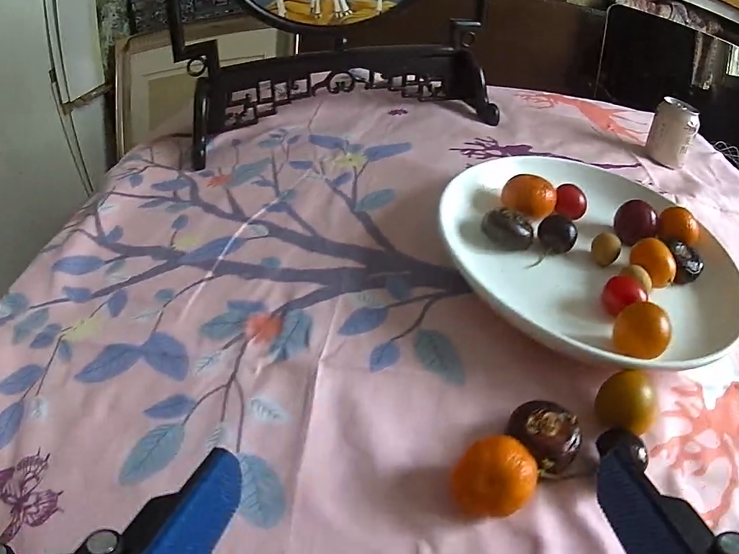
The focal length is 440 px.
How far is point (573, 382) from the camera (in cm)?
25.5
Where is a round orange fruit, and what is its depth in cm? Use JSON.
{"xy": [494, 477], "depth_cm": 18.3}
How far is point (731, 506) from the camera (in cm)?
19.5
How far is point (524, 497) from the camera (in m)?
0.183
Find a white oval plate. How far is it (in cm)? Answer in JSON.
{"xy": [550, 301], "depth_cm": 29.4}
